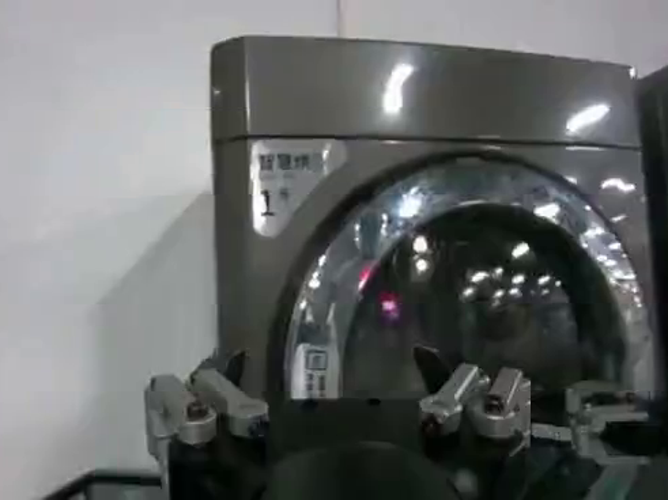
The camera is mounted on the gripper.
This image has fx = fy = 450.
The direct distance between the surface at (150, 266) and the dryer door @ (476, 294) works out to 1.0 m.
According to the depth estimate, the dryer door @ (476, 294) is 0.7 m from the camera.
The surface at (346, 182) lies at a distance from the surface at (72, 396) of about 1.1 m.
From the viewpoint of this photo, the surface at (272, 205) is 0.6 m away.
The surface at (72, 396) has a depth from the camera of 1.2 m.
